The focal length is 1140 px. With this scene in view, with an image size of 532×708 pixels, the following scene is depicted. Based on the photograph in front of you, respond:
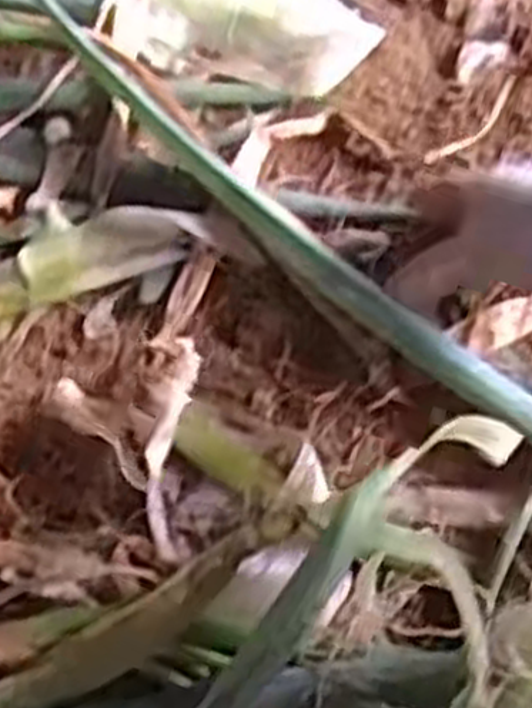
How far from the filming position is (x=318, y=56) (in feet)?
2.42

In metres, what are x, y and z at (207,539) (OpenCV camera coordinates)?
(-0.030, 0.096, 0.586)

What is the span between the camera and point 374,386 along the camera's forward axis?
61.6 cm

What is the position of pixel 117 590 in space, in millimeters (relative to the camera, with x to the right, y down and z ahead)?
(-72, 115, 551)

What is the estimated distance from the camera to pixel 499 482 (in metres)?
0.59

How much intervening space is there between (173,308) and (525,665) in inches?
11.13

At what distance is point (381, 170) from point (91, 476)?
25.8cm

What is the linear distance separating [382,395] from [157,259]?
152 mm

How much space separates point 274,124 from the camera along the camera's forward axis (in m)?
0.72

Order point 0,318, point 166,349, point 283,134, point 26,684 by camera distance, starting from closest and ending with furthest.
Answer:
point 26,684 < point 166,349 < point 0,318 < point 283,134

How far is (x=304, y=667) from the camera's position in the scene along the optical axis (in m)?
0.54

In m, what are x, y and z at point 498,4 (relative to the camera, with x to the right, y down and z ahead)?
(0.153, -0.227, 0.773)

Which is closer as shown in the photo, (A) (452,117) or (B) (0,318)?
(B) (0,318)

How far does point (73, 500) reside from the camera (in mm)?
593

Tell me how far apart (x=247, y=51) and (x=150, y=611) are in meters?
0.38

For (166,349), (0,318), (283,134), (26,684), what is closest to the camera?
(26,684)

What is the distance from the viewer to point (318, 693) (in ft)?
1.69

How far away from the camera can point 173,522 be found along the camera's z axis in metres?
0.59

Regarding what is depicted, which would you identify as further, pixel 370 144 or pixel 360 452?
pixel 370 144

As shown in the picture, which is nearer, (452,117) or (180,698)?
(180,698)

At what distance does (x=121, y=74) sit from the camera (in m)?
0.70

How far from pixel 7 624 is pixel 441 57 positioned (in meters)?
0.45

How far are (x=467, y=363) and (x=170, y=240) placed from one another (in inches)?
7.16
